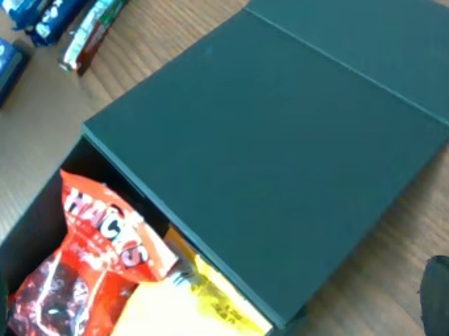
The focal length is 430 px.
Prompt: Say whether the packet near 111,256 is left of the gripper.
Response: Yes

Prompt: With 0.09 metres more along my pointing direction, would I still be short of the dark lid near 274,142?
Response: Yes

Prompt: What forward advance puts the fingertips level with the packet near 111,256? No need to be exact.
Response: 0.18 metres

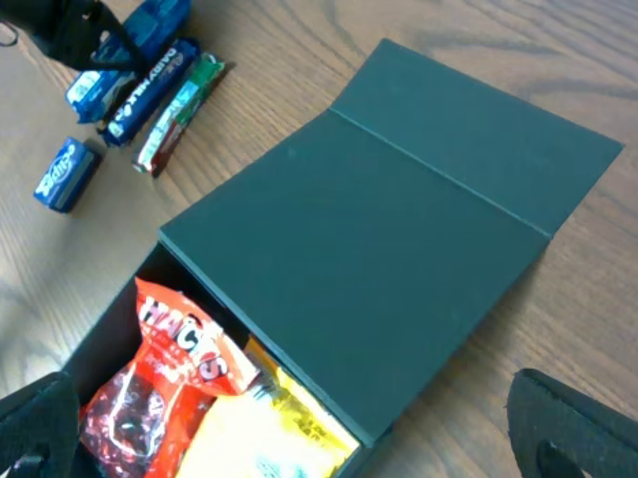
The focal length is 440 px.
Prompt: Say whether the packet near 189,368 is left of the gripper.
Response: Yes

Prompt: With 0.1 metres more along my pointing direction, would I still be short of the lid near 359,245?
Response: Yes

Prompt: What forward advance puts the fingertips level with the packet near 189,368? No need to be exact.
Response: 0.17 metres

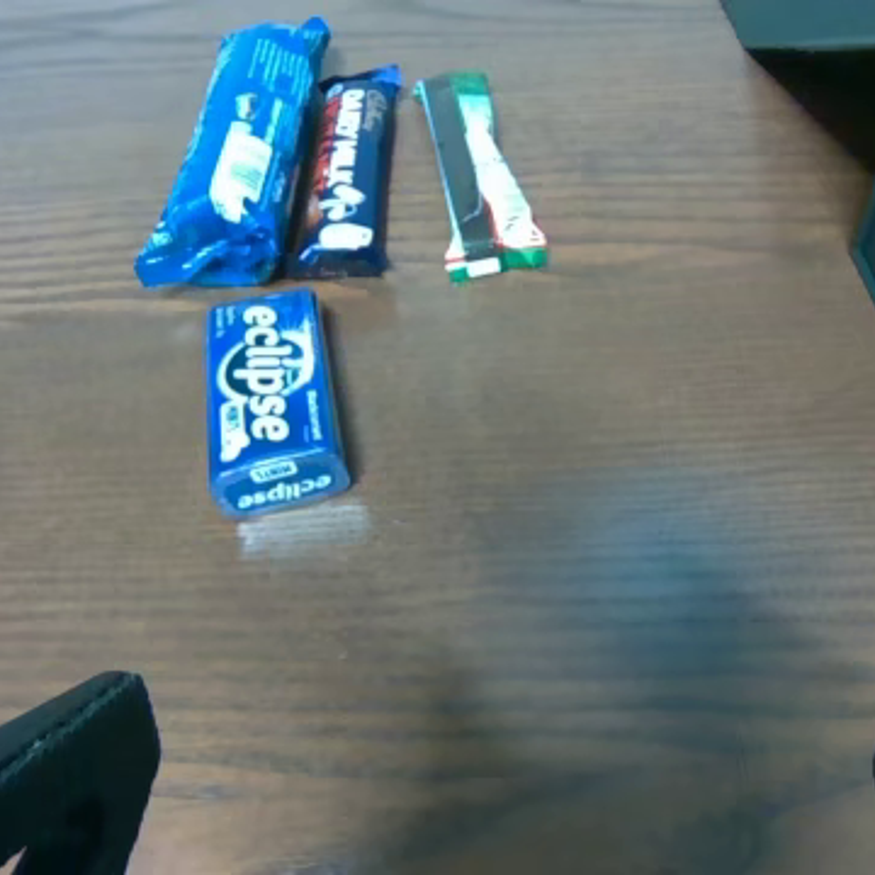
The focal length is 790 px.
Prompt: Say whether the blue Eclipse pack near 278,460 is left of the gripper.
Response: Yes

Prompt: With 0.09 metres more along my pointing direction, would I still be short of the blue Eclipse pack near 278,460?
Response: Yes

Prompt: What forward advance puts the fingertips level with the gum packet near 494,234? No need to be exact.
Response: 0.24 metres

